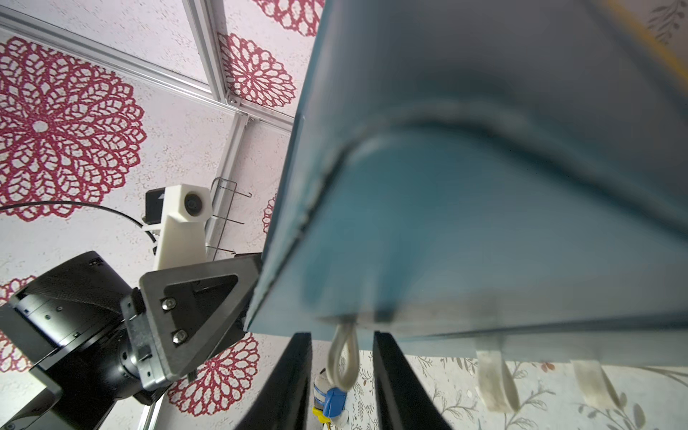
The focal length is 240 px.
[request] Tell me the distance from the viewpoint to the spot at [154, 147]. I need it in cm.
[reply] It's roughly 58.5 cm from the lens.
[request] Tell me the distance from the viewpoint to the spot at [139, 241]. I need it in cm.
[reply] It's roughly 55.8 cm from the lens.
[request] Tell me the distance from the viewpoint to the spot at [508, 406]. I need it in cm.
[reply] It's roughly 10.1 cm from the lens.
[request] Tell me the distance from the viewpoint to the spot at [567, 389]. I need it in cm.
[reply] It's roughly 17.5 cm from the lens.
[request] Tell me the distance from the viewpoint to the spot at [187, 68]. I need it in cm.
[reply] It's roughly 56.6 cm from the lens.
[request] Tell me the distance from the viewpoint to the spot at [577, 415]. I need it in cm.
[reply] It's roughly 16.6 cm from the lens.
